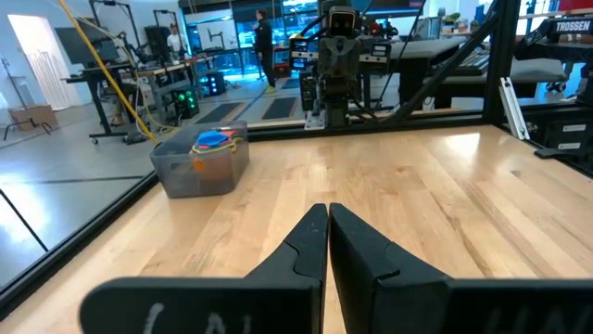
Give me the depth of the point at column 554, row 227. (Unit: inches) Approximately 13.6 in
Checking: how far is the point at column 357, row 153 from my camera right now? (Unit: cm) Approximately 62.1 cm
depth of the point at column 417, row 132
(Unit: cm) Approximately 70.4 cm
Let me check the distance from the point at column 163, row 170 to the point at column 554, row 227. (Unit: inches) Approximately 21.3 in
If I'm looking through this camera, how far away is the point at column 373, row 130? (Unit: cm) Approximately 72.5 cm
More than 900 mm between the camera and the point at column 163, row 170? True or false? False
